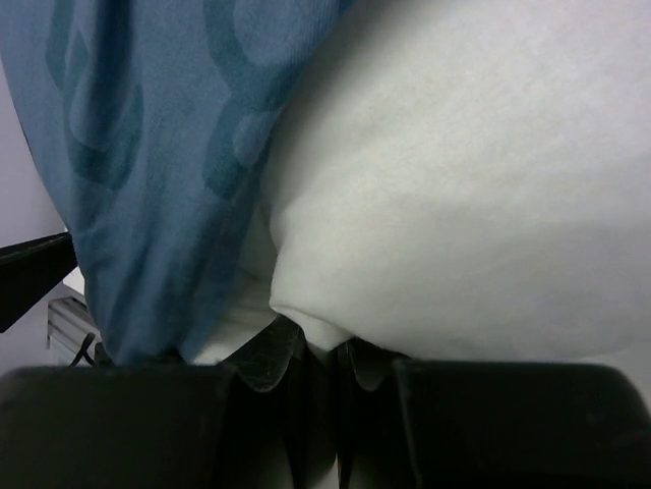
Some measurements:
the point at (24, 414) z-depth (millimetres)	31
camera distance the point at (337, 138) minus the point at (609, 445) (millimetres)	75
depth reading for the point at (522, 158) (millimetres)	89
